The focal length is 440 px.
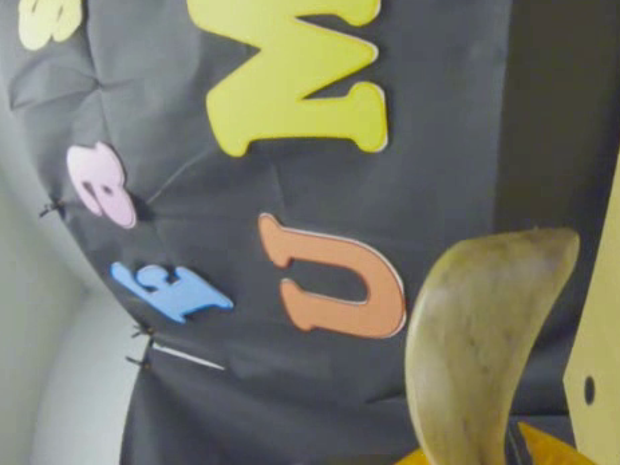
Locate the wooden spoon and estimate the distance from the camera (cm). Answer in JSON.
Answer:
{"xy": [474, 363], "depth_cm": 7.7}

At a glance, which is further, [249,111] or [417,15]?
[249,111]

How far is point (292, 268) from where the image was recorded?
2.871 feet

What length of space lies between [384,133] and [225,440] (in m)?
1.007

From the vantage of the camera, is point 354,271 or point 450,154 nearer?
point 450,154

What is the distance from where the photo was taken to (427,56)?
534mm

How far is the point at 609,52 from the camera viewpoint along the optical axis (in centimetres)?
44.4

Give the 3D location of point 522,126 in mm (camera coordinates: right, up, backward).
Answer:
(283, 175, -546)

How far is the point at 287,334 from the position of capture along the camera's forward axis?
3.329 ft

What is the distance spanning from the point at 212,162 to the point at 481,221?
48.2 centimetres

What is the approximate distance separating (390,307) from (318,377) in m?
0.319

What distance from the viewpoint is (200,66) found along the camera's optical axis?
0.650m

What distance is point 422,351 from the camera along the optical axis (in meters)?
0.080

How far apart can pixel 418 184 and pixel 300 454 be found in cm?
83.7

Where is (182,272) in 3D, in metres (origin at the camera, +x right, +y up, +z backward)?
(-0.308, -0.096, -1.009)

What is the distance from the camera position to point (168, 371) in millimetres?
1207

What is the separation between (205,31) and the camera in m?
0.605

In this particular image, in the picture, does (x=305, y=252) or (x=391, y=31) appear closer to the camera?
(x=391, y=31)
